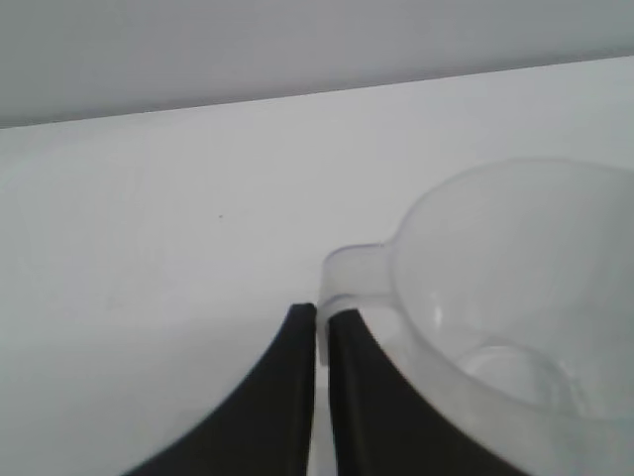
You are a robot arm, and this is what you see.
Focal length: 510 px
How far apart, point to point, are the spot at column 58, row 126 and the spot at column 99, row 148 in millimetres? Answer in a sentence.
The estimated distance from the spot at column 99, row 148 to the spot at column 58, row 126 is 43 millimeters.
So how far away from us is the spot at column 121, row 215 in this picture in millimetres? Answer in a sentence.
From the lens, the spot at column 121, row 215 is about 244 millimeters away.
Is distance camera to the spot at column 285, row 269 smaller than 90 millimeters? Reply YES or NO.
NO.
